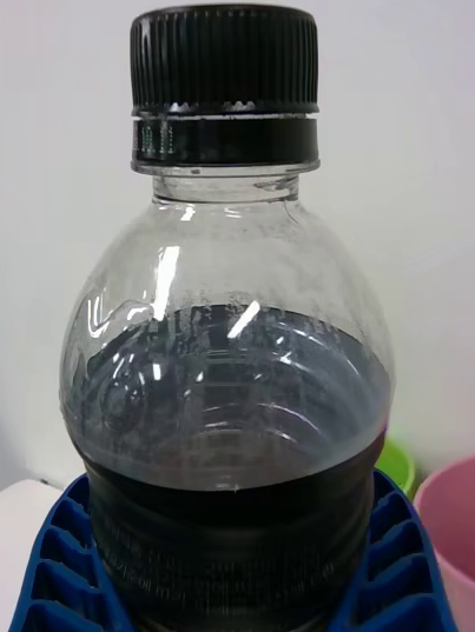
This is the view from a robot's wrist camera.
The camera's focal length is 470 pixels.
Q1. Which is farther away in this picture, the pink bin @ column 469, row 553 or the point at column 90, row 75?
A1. point at column 90, row 75

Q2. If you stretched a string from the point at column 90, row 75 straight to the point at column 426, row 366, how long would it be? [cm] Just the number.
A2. 49.3

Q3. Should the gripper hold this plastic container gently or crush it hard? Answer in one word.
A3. Gently

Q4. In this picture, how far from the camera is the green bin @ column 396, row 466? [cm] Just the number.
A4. 43.9

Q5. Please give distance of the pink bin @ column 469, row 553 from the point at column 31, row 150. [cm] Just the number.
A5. 70.5

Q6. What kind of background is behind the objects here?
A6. There is a plain, pale wall behind them.

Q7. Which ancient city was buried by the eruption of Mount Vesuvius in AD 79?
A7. The Roman city of Pompeii was buried by that eruption.

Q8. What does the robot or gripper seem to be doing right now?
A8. Gripping a bottle of dark liquid

